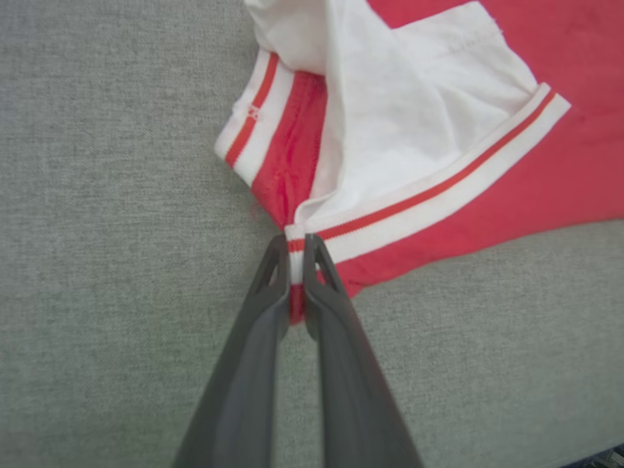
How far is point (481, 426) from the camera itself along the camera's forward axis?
137 millimetres

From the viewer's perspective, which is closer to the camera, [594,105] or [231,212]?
[231,212]

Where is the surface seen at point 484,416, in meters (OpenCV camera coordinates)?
(0.072, 0.077, 0.138)

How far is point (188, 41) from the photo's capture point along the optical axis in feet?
0.396

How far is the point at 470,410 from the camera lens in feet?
0.448

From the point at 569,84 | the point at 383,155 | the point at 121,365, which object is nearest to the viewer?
the point at 121,365

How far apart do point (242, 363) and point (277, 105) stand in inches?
3.62

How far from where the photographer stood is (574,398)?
0.151 m

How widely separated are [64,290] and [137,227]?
1.26 inches

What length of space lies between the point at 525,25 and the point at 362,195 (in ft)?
0.431

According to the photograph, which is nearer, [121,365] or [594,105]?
[121,365]

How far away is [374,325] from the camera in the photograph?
129mm

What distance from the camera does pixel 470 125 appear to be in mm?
139

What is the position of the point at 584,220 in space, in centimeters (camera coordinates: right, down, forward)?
(13.1, -0.7, 15.9)

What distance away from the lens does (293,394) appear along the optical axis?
0.119 metres

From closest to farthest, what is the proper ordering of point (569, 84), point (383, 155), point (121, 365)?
point (121, 365)
point (383, 155)
point (569, 84)

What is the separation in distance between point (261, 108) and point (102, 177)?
0.063m

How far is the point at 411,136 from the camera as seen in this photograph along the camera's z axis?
12.9cm

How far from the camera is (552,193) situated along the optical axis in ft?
0.500

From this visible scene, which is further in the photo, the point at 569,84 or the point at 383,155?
the point at 569,84

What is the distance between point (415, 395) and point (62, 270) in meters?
0.140

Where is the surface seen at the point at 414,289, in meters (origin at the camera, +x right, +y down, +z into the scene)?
(0.042, 0.023, 0.134)

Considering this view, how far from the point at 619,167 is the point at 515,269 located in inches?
3.36
